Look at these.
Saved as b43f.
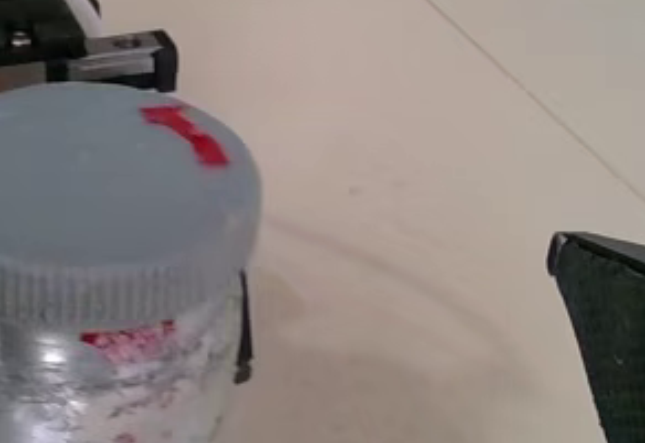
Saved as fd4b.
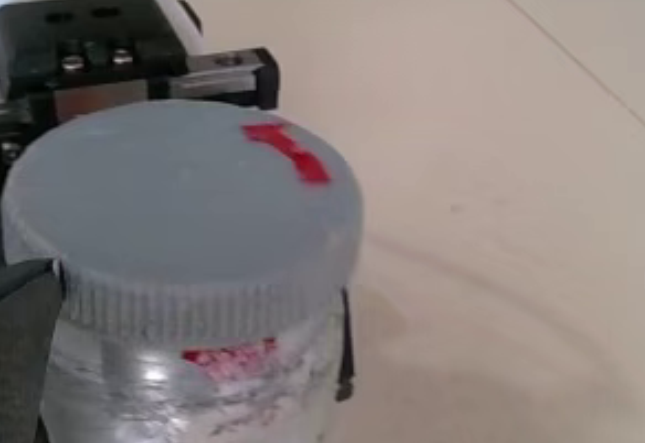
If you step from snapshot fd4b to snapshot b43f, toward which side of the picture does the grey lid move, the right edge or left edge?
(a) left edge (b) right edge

(a)

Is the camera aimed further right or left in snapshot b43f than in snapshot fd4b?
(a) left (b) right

(b)

